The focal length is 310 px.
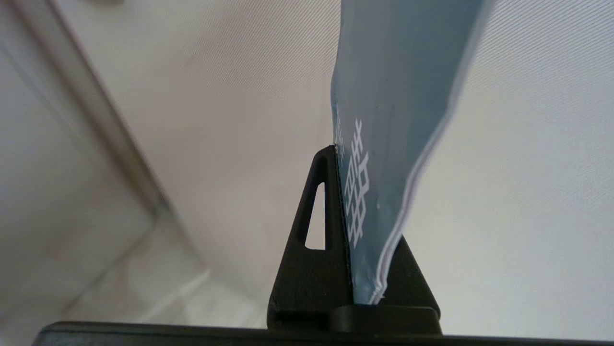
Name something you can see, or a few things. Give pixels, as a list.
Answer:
- card [398,95]

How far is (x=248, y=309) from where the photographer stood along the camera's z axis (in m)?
0.889

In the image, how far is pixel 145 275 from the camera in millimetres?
952

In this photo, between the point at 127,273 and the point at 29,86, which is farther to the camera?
the point at 127,273

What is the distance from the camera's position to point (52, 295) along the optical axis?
80.8 cm

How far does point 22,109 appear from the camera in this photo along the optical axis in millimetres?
575

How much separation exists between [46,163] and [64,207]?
0.130m

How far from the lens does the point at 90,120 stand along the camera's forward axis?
69.9cm

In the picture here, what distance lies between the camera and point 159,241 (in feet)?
3.305

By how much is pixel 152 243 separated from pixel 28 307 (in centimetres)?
32.3

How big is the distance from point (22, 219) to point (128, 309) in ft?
1.300

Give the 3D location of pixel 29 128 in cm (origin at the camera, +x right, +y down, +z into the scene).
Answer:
(-54.1, -8.8, 59.9)

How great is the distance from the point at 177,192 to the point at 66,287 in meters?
0.590

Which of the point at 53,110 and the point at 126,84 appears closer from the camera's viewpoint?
the point at 126,84

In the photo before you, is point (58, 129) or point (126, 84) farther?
point (58, 129)

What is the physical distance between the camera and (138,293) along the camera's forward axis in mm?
925

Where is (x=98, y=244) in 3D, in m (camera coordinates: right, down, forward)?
(-0.592, 0.201, 0.868)

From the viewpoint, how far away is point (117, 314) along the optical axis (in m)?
0.897
